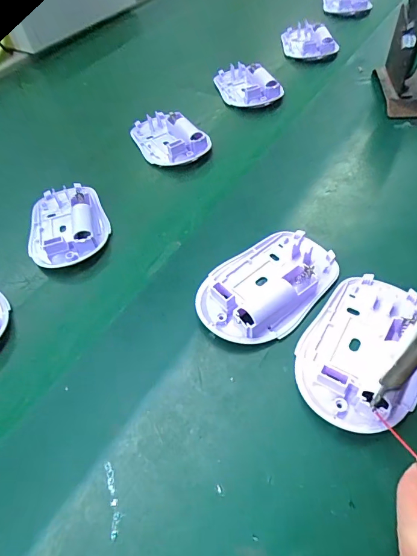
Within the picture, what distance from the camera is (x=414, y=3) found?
30.9cm

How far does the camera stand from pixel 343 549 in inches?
6.40

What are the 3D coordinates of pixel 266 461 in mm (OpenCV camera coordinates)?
(28, 89, 185)

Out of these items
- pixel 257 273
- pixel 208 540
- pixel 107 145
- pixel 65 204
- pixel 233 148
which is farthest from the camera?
pixel 107 145

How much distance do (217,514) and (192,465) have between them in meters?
0.024

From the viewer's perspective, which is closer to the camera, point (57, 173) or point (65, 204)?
point (65, 204)

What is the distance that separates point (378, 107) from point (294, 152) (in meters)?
0.093

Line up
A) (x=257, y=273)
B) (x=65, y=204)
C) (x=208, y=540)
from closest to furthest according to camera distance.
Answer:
(x=208, y=540) → (x=257, y=273) → (x=65, y=204)

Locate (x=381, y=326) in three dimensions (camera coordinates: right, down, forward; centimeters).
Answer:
(10.0, 2.8, 22.1)

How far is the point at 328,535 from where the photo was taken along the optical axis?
0.166 m

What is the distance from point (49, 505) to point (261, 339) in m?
0.134

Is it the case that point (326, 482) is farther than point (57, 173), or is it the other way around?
point (57, 173)

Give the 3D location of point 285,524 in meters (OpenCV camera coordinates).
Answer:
(0.034, 0.109, 0.170)

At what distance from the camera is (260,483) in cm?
18.0

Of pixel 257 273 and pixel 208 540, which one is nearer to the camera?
pixel 208 540

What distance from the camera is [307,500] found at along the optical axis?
0.175 meters

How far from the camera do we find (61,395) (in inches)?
8.37

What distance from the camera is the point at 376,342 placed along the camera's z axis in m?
0.215

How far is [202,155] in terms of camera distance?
34.1 cm

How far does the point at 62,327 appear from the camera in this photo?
25.2 centimetres

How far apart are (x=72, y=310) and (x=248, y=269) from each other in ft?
0.402

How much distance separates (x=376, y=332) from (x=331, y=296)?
33 mm

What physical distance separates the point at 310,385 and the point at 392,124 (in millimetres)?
261
